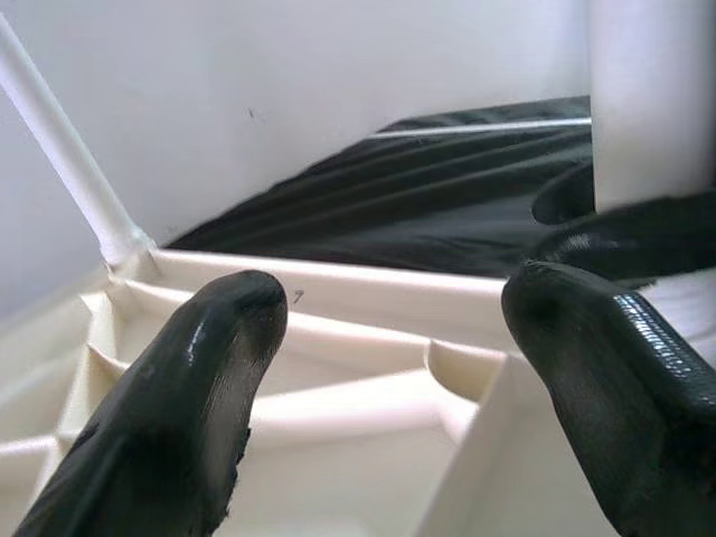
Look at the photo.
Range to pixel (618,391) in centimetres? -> 7
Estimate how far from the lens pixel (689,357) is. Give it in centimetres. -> 6
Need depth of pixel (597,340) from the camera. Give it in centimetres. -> 7
